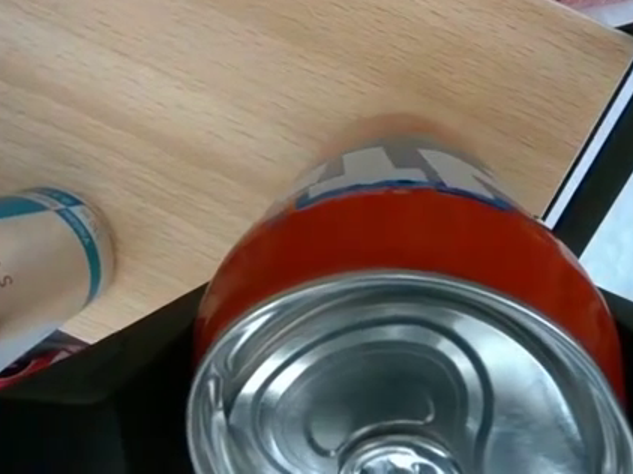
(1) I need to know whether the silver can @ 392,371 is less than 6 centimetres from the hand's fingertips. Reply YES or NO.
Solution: YES.
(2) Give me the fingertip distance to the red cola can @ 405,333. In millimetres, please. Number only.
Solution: 46
